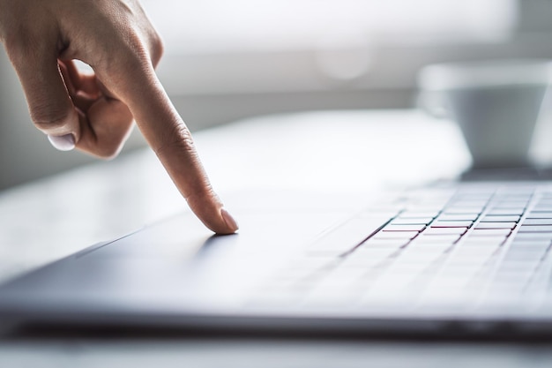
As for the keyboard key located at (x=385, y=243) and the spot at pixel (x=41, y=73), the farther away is the spot at pixel (x=41, y=73).
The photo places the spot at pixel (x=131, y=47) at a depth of 16.8 inches.
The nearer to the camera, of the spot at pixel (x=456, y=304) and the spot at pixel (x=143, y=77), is the spot at pixel (x=456, y=304).
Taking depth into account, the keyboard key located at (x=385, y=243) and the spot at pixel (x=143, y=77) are 4.9 inches apart.
